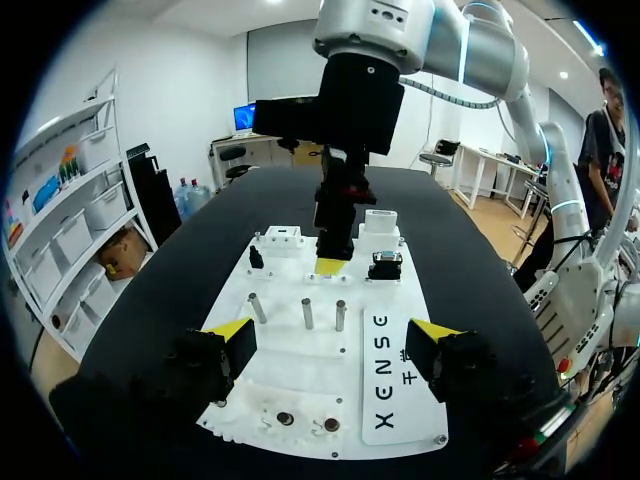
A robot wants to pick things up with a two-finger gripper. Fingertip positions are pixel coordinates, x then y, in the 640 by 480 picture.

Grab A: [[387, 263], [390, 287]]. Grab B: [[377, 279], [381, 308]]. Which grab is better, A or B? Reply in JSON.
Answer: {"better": "A", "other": "finger_hits_object"}

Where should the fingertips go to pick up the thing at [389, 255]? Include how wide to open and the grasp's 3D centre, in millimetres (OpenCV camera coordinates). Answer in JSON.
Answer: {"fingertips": [[355, 271], [410, 280]], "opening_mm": 68, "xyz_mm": [64, 38, 246]}

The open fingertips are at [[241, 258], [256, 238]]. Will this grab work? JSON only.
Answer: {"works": false, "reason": "misses"}

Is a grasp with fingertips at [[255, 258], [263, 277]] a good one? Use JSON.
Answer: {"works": true}

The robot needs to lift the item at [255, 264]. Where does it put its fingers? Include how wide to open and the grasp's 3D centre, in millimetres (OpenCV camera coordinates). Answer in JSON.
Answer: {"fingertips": [[250, 281], [265, 255]], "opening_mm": 52, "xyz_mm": [-93, 30, 264]}

